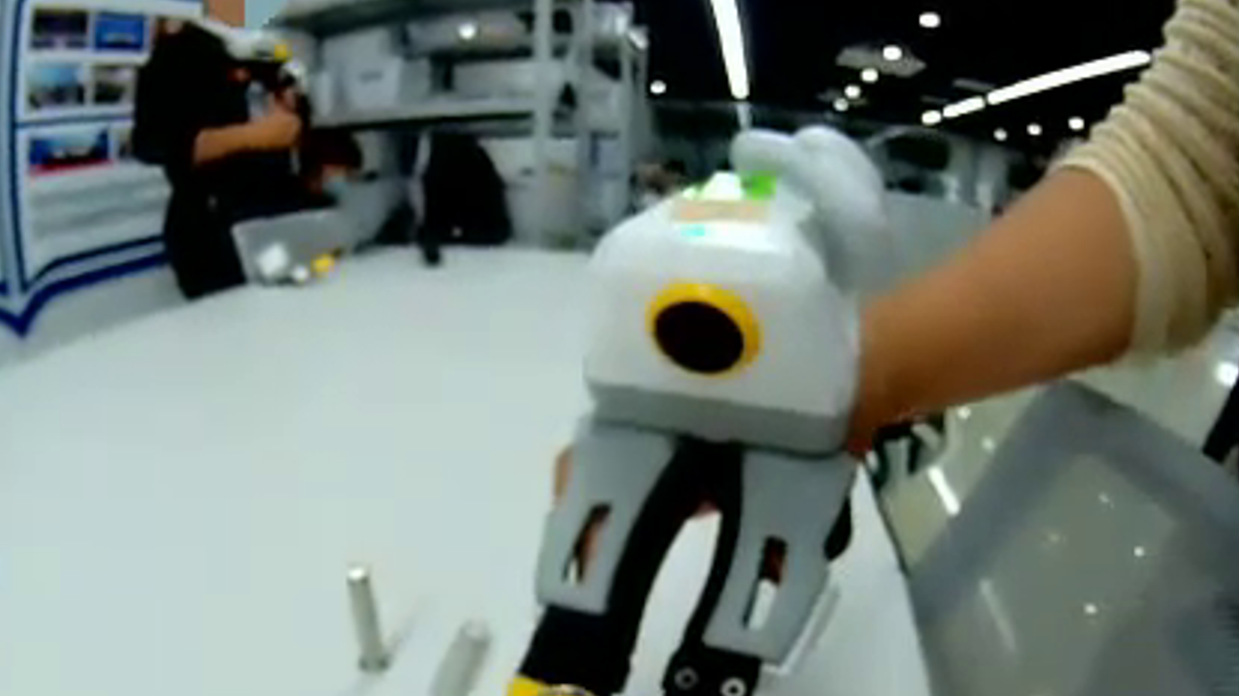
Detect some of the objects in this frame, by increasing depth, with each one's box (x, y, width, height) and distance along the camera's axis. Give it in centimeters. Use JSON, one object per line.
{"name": "metal cylinder", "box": [346, 565, 45, 107], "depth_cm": 28.2}
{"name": "white storage bin", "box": [334, 57, 96, 57], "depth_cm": 239.4}
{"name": "white storage bin", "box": [319, 27, 81, 45], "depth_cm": 273.5}
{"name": "white storage bin", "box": [591, 3, 42, 36], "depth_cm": 294.0}
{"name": "white storage bin", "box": [406, 12, 122, 42], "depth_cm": 329.5}
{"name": "white storage bin", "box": [454, 60, 110, 39], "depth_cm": 371.9}

